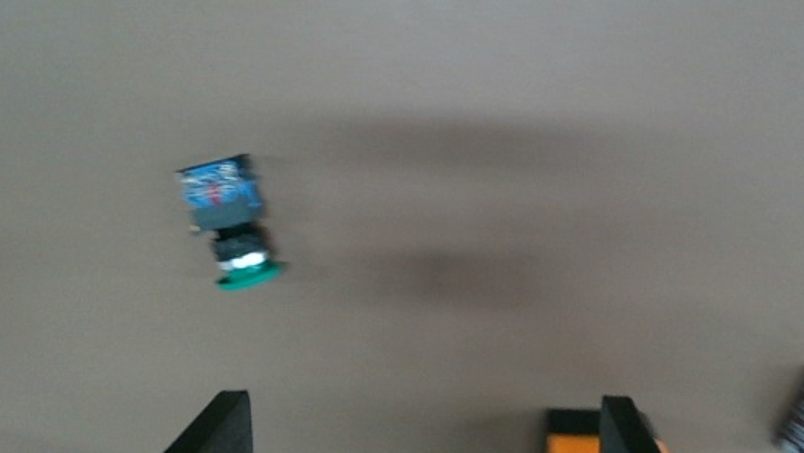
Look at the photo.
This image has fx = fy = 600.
Counting only the direction the gripper points, the button at pixel x=228, y=227 is ahead of the jaw tips by 192 millimetres.
Seen from the wrist camera, the button at pixel x=228, y=227 is offset from the fingertips by 130 millimetres to the left.
